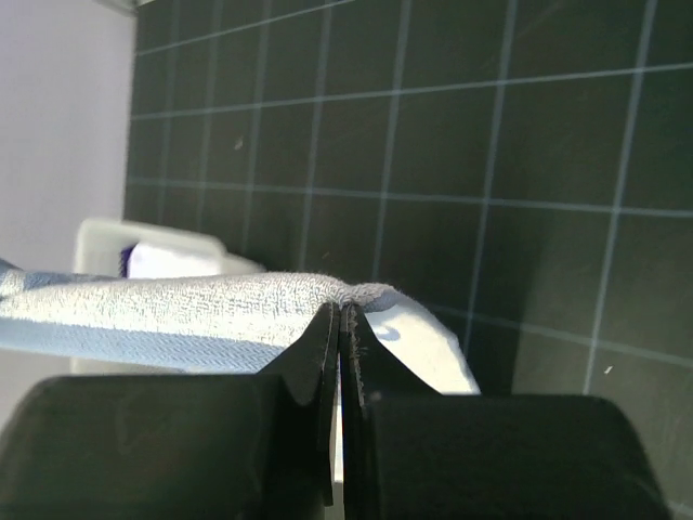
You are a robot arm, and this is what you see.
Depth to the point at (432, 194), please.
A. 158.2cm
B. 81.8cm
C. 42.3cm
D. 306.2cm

C.

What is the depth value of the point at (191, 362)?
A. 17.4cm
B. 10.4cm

A.

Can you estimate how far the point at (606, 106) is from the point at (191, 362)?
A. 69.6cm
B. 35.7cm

B.

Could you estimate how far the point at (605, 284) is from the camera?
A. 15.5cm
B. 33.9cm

B.

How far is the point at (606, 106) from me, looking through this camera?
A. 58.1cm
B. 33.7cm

B.

